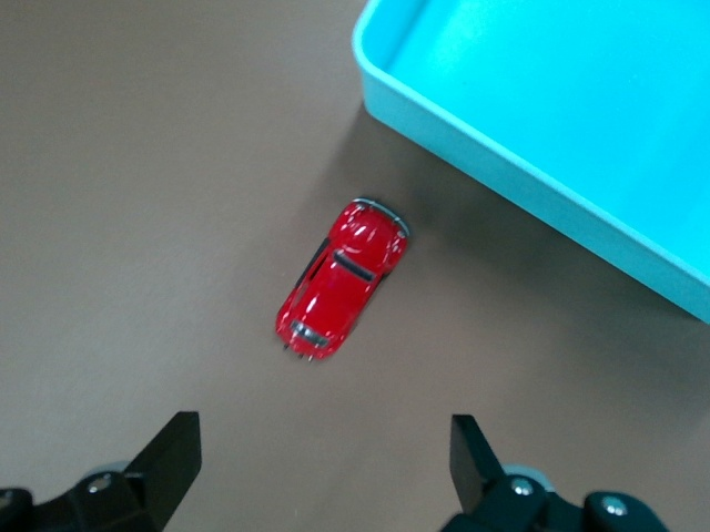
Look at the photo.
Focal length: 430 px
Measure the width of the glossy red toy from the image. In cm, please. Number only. 4.5
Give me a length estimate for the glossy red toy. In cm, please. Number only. 11.2
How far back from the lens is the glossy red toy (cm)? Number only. 27.1
